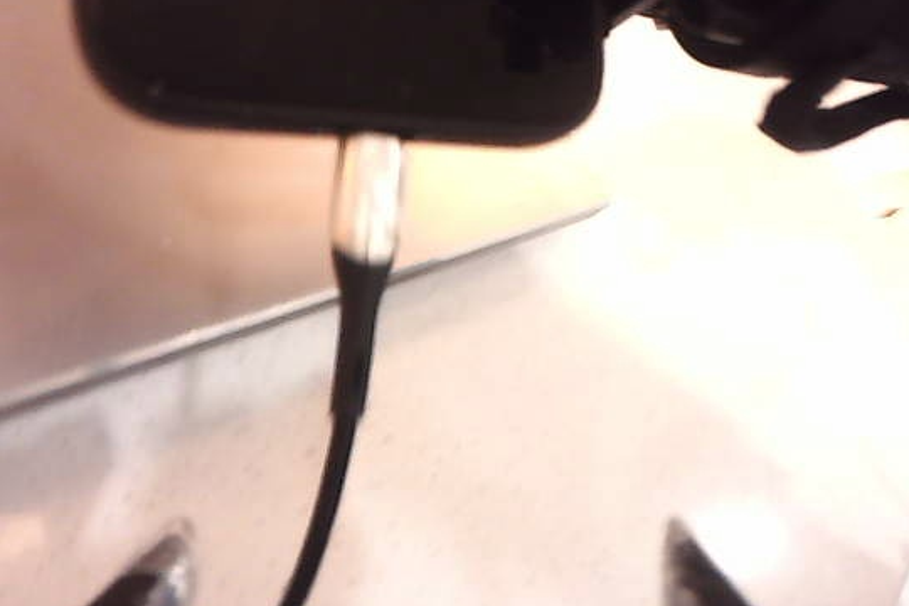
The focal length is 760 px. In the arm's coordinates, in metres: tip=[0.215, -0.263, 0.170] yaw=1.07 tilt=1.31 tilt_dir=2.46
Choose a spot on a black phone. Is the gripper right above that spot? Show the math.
Black phone: at (339, 29)
Spot straight below the gripper: below the picture
Offset right in the picture ≈ -0.033 m
Offset up in the picture ≈ 0.057 m
Picture right, in the arm's axes = (cos(yaw), sin(yaw)) = (cos(1.07), sin(1.07)) = (0.480, 0.877)
Picture up, in the arm's axes = (-sin(yaw), cos(yaw)) = (-0.877, 0.480)
Move = offset right · picture right + offset up · picture up = -0.033 · (0.480, 0.877) + 0.057 · (-0.877, 0.480) = (-0.066, -0.002) m
Target = tip + move = (0.215, -0.263) + (-0.066, -0.002) = (0.149, -0.265) m
Distance to move = √((-0.066)² + (-0.002)²) = 0.066 m
Lined up (within 0.02 m)? 0.066 ≥ 0.02, so no
